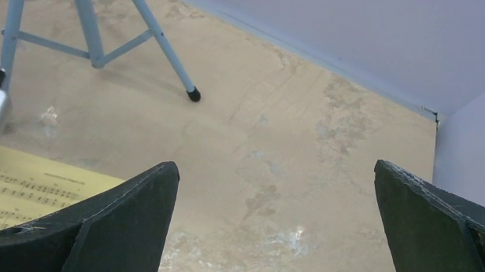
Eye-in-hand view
[request] Work out how far the gripper fingertips are from the yellow music sheet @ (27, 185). Reply in plain English.
[reply] 450 millimeters from the fingertips.
[request] How much do the fingers need to go left or right to get in line with the stand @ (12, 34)? Reply in plain English.
[reply] 301 millimeters to the left, roughly.
[request] How far forward is the stand, measured from the fingertips along where the gripper points? Reply in plain English.
[reply] Around 261 millimeters forward.
